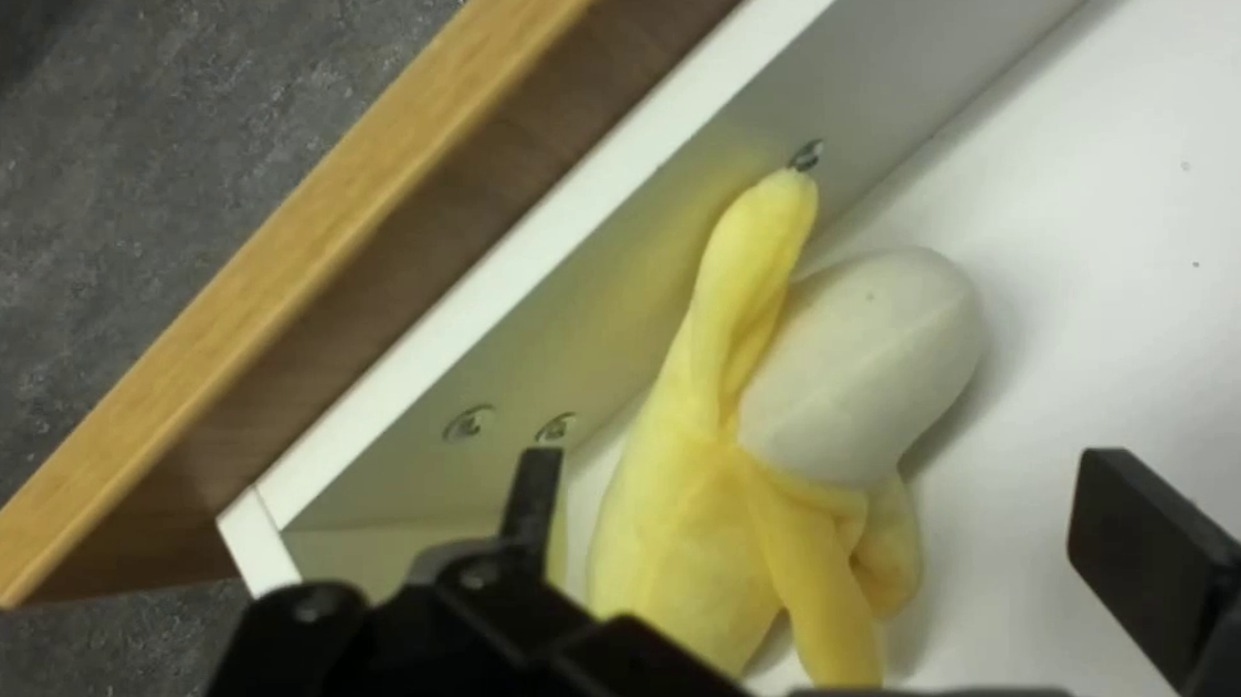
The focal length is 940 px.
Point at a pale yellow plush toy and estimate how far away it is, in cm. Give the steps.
Location: (694, 515)
Endpoints: (653, 379), (901, 477)
Size in the image = √((901 - 653)² + (477 - 379)²) = 267 px
Actual size ≈ 6.0 cm
Distance from the camera = focal length · actual size / size in the image = 940 · 6.0 / 267 = 21.1 cm
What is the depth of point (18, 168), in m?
1.532
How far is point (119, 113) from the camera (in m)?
1.454
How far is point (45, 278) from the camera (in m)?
1.473
